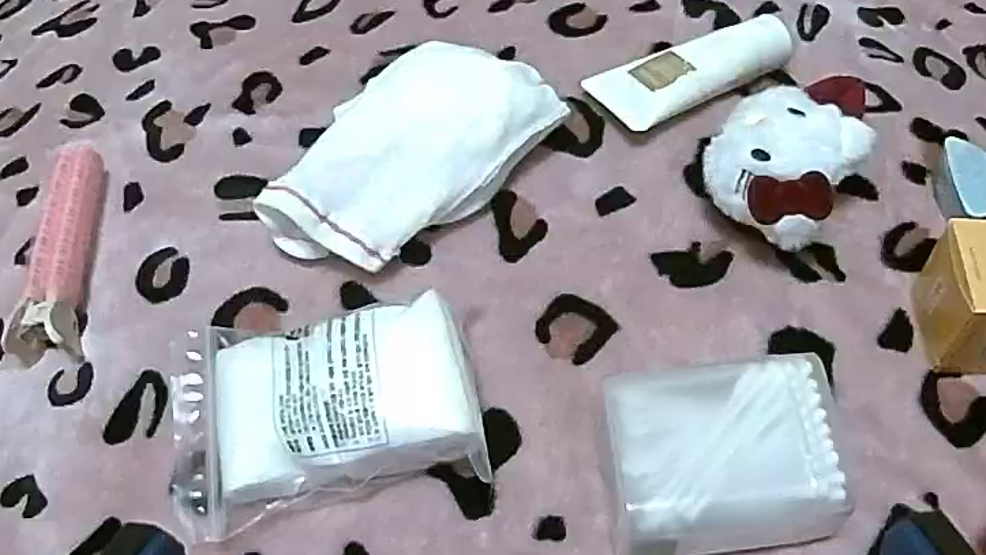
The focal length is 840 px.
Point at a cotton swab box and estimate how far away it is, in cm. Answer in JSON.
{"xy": [726, 452], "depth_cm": 26.5}
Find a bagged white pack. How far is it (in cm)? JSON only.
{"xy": [327, 404], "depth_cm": 27.1}
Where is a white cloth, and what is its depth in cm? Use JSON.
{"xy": [412, 153], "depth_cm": 33.6}
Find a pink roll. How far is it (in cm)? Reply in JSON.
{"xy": [66, 227], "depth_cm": 33.4}
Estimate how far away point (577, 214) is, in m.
0.35
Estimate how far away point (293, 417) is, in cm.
27.2
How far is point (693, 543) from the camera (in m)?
0.26
